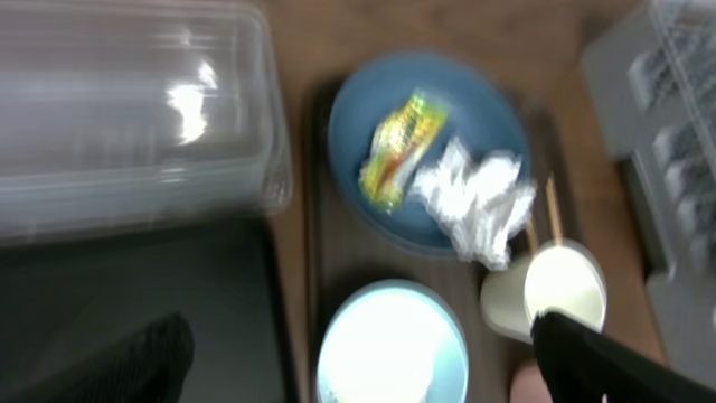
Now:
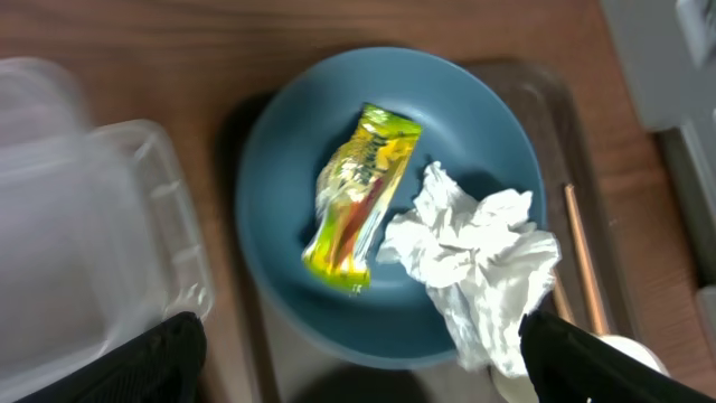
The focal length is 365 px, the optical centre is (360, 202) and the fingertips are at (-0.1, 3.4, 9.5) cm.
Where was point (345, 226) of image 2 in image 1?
[389, 165]
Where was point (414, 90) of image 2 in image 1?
[446, 87]
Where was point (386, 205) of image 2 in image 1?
[418, 161]
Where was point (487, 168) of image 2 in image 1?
[490, 148]
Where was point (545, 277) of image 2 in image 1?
[522, 211]
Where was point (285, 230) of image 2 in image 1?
[349, 160]
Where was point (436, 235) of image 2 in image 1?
[451, 183]
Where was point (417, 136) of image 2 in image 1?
[444, 118]
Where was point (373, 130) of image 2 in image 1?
[415, 109]
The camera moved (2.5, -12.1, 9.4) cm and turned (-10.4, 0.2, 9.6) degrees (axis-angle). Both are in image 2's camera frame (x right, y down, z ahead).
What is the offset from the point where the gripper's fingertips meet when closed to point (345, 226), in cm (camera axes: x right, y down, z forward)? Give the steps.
Match in image 1: (389, 165)
Lens distortion: small
With the camera's turn undone = (389, 165) rotated by (10.4, -0.2, -9.6) degrees = (376, 92)
Shift in y = 92 - 226 = -134 px
Pixels from centre = 92 - 202 = -110 px
Depth = (focal length · move down - pixels from centre · move ahead) / shift = (365 · (-12.1) - (-110) · 9.4) / (-134) = (-4416.5 - (-1034)) / (-134) = -3382.5 / (-134) = 25.2 cm
Right of the camera = (x - centre x) · depth / focal length = (345 - 360) · 25.2 / 365 = -1.0 cm
Down from the camera = (y - centre y) · depth / focal length = (226 - 202) · 25.2 / 365 = 1.7 cm
Offset = (right, down, depth) - fingertips = (-1.0, 1.7, 25.2) - (-0.1, 3.4, 9.5) = (-0.9, -1.7, 15.7) cm
Is that point where the fingertips would close? no
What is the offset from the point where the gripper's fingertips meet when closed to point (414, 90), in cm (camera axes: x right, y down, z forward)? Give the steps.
Match in image 1: (446, 87)
Lens distortion: small
With the camera's turn undone = (446, 87) rotated by (10.4, -0.2, -9.6) degrees = (424, -5)
Shift in y = -5 - 90 = -95 px
Pixels from centre = -5 - 202 = -207 px
Depth = (focal length · move down - pixels from centre · move ahead) / shift = (365 · (-12.1) - (-207) · 9.4) / (-95) = (-4416.5 - (-1945.8)) / (-95) = -2470.7 / (-95) = 26.0 cm
Right of the camera = (x - centre x) · depth / focal length = (414 - 360) · 26.0 / 365 = 3.8 cm
Down from the camera = (y - centre y) · depth / focal length = (90 - 202) · 26.0 / 365 = -8.0 cm
Offset = (right, down, depth) - fingertips = (3.8, -8.0, 26.0) - (-0.1, 3.4, 9.5) = (3.9, -11.4, 16.5) cm
Is that point where the fingertips would close? no
